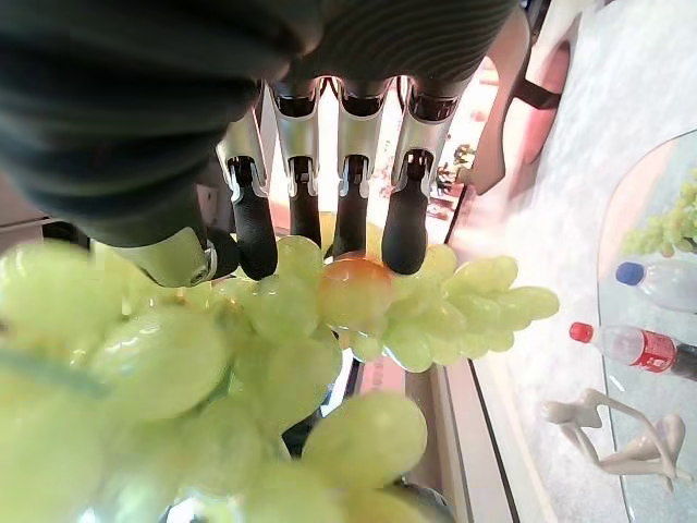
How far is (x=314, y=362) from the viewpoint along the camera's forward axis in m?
0.08

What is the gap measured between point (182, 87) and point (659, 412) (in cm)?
76.6

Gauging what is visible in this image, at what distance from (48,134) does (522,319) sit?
0.13 m

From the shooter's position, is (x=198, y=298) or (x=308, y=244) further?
(x=308, y=244)

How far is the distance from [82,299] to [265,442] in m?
0.04

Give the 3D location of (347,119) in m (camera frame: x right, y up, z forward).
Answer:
(0.004, 0.049, 0.107)

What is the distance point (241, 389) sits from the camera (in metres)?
0.07

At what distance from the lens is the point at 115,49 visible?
36mm

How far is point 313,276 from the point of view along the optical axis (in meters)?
0.09

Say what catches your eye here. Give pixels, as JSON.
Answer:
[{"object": "grapes", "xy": [273, 359]}]

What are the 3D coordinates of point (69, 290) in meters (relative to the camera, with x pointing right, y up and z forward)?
(-0.047, -0.002, 0.061)

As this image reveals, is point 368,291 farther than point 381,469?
Yes

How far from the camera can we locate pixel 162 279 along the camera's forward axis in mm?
64

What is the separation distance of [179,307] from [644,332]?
2.010 feet

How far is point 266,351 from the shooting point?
3.12 inches

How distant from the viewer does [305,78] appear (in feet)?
0.24

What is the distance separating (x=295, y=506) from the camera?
0.06m

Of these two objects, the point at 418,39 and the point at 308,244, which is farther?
the point at 308,244
